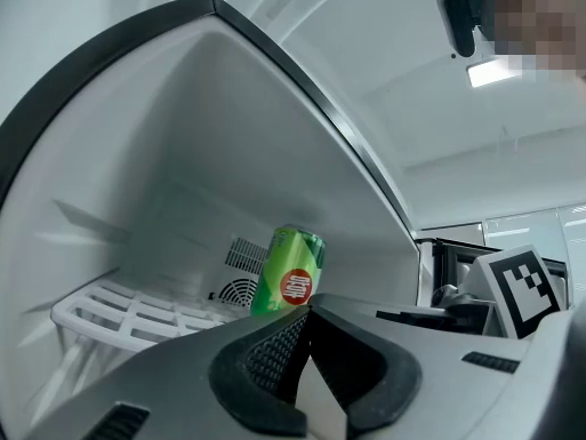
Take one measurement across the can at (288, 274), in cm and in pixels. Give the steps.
Actual span ≈ 5.7 cm
Endpoints: (263, 267), (317, 283)
Apparent span = sqrt((317 - 263)^2 + (283 - 267)^2) = 56 px
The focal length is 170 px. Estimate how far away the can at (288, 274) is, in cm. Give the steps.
Depth = focal length * actual span / apparent span = 170 * 5.7 / 56 = 17.3 cm
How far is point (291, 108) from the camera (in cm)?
9.8
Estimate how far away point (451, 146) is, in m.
1.98
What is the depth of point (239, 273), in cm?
25.6
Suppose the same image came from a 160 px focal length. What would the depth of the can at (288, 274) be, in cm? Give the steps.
Depth = focal length * actual span / apparent span = 160 * 5.7 / 56 = 16.3 cm
